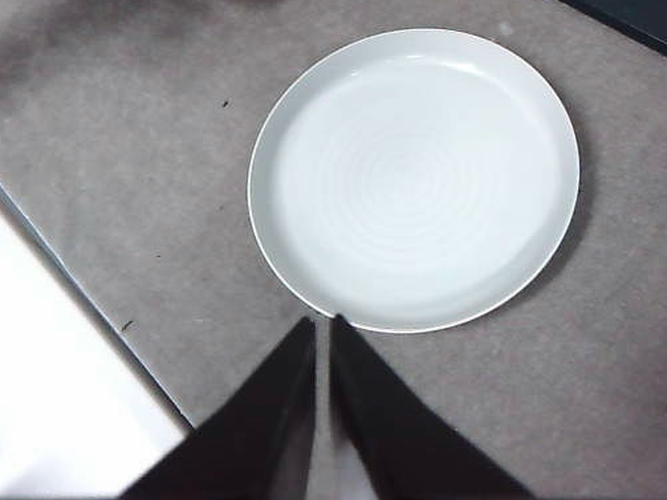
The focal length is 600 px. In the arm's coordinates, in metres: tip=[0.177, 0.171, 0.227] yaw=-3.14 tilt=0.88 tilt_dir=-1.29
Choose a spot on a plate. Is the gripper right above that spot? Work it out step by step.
Plate: pixel (413, 181)
Spot straight below the gripper: (446, 426)
Gap right in the image ≈ -0.007 m
Gap up in the image ≈ 0.132 m
Image right, in the arm's axes = (cos(yaw), sin(yaw)) = (cos(-3.14), sin(-3.14)) = (-1.000, -0.002)
Image up, in the arm's axes = (-sin(yaw), cos(yaw)) = (0.002, -1.000)
Move = gap right × image right + gap up × image up = -0.007 × (-1.000, -0.002) + 0.132 × (0.002, -1.000) = (0.007, -0.132) m
Goal = tip + move = (0.177, 0.171) + (0.007, -0.132) = (0.184, 0.039) m
Length of the move = √(0.007² + (-0.132)²) = 0.132 m
Lined up (within 0.02 m)? 0.132 ≥ 0.02, so no
